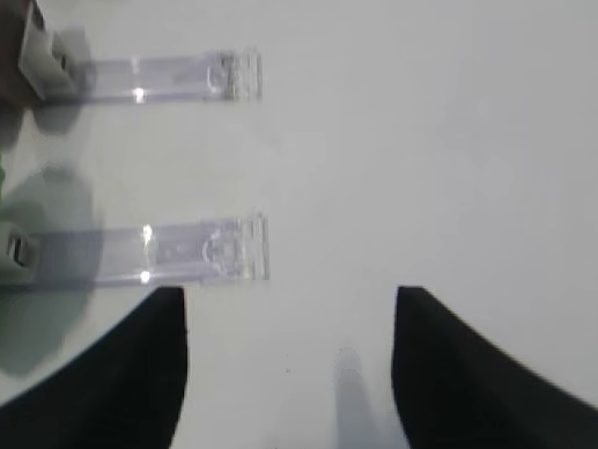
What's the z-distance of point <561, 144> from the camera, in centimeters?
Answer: 35.0 cm
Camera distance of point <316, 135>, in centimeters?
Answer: 35.2 cm
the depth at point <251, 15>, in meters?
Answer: 0.394 m
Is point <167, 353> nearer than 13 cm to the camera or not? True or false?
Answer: true
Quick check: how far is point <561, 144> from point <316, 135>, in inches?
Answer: 5.9 in
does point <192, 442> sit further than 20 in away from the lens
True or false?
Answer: false
